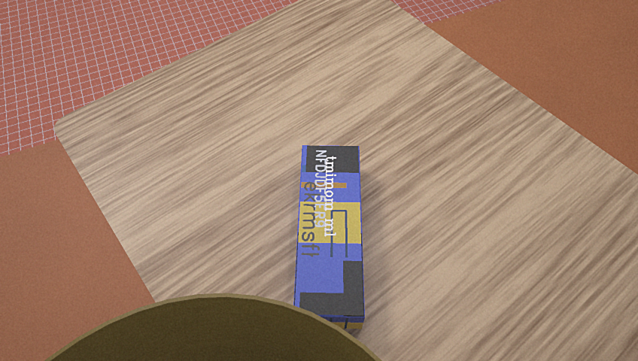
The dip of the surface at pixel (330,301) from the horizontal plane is 0°.
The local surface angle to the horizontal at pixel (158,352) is 75°.
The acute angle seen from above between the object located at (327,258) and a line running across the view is 89°.
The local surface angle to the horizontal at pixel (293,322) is 82°.
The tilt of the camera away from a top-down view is 32°.
